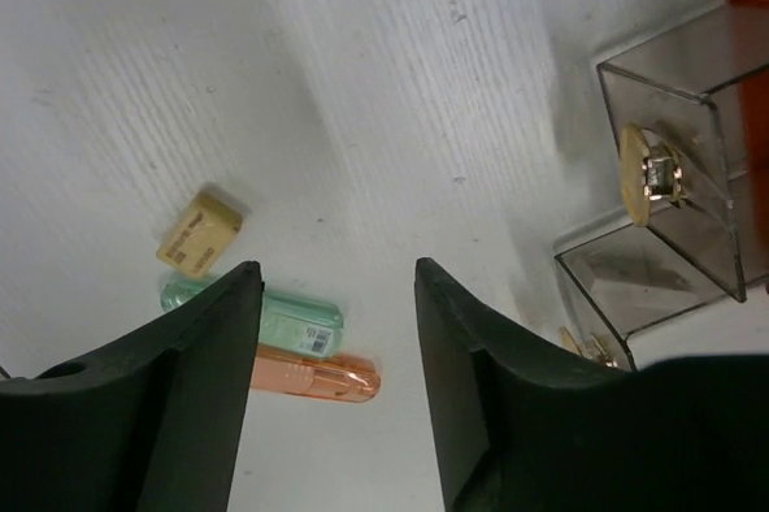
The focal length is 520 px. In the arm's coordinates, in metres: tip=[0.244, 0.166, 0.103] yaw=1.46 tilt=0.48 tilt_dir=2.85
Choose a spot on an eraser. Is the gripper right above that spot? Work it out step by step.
Eraser: pixel (199, 231)
Spot straight below the gripper: (326, 178)
Gap right in the image ≈ -0.054 m
Gap up in the image ≈ -0.017 m
Image right, in the arm's axes = (cos(yaw), sin(yaw)) = (cos(1.46), sin(1.46)) = (0.111, 0.994)
Image up, in the arm's axes = (-sin(yaw), cos(yaw)) = (-0.994, 0.111)
Move = gap right × image right + gap up × image up = -0.054 × (0.111, 0.994) + (-0.017) × (-0.994, 0.111) = (0.011, -0.056) m
Target = tip + move = (0.244, 0.166) + (0.011, -0.056) = (0.255, 0.110) m
Distance to move = √(0.011² + (-0.056)²) = 0.057 m
Lined up (within 0.02 m)? 0.057 ≥ 0.02, so no
